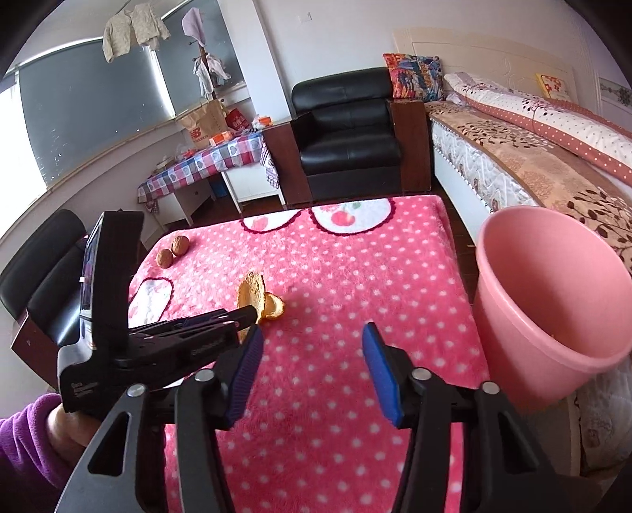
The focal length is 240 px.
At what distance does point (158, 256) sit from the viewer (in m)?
0.36

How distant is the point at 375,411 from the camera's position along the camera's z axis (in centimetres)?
14.5

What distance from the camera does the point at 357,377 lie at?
171mm

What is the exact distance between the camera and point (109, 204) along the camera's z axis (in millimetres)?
1364

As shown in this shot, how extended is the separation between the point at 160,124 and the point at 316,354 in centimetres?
258.7

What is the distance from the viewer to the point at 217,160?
1.40m

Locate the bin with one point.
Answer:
[553, 292]

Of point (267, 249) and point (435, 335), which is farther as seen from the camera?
point (267, 249)

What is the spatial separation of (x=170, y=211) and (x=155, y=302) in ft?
6.10

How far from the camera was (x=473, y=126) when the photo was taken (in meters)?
0.62

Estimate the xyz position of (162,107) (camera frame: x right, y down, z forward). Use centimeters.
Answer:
(-153.4, -162.0, 170.0)

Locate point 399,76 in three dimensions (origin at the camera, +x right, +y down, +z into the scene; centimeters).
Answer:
(55.4, -124.8, 114.5)

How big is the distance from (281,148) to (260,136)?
157 millimetres

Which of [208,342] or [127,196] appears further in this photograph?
[127,196]

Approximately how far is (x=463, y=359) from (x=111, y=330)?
0.736ft

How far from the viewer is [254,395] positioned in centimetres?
17.8

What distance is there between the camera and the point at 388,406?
0.07 metres

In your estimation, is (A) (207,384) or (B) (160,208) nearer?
(A) (207,384)
